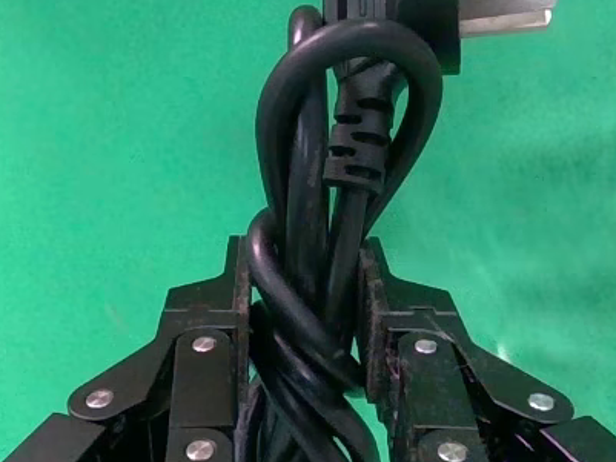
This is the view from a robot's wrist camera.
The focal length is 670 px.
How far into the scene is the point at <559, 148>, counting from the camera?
24.3 cm
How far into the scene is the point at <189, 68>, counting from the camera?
27.0 cm
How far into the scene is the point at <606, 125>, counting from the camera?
24.1 cm
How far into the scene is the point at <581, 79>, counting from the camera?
24.3 cm
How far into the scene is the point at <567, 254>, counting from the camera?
24.1 cm
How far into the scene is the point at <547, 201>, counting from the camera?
24.3 cm
